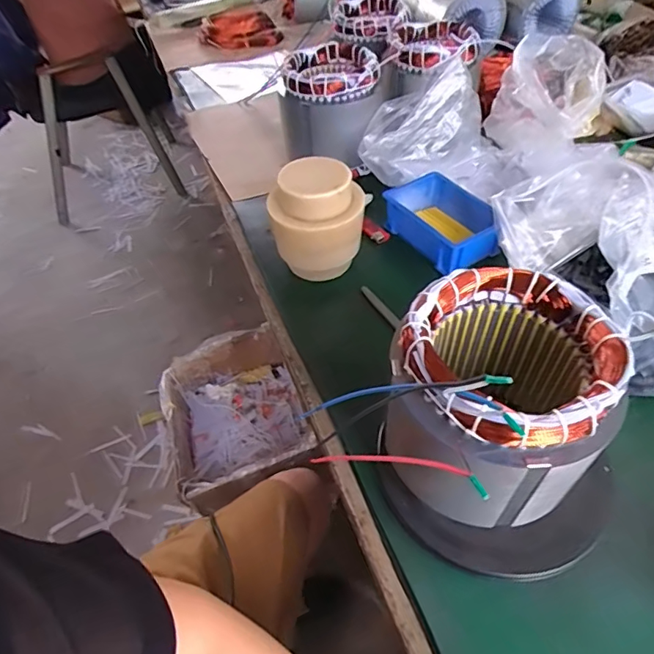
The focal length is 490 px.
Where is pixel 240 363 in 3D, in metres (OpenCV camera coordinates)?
(-0.230, 0.097, 1.299)

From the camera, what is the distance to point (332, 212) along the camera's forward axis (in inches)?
21.69

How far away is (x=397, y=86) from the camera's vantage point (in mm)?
764

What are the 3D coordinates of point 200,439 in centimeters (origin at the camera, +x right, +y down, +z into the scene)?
(-31.0, 27.6, 118.9)

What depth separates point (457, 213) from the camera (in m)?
0.706

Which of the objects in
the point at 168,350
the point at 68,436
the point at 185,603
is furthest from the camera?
the point at 168,350

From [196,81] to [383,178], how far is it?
0.656 metres

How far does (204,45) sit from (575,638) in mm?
1358

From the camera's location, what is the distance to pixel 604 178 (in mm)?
608

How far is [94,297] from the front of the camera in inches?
70.95

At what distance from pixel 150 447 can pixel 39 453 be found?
13.80 inches

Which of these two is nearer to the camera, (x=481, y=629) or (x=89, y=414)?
(x=481, y=629)

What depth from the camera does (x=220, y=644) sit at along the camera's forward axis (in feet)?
0.952

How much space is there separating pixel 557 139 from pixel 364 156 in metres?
0.261

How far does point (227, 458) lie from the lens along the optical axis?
1.154 m

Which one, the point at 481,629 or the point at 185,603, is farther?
the point at 481,629

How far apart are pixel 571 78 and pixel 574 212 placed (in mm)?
254

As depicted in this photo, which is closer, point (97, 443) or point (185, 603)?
point (185, 603)

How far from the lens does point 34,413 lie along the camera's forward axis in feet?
5.002

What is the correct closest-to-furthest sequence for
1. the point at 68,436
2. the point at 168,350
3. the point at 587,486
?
the point at 587,486, the point at 68,436, the point at 168,350

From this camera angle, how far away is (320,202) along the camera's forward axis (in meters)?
0.538

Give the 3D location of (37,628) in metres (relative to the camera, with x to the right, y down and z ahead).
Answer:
(-0.132, 0.137, 0.221)

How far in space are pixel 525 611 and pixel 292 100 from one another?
2.256 feet
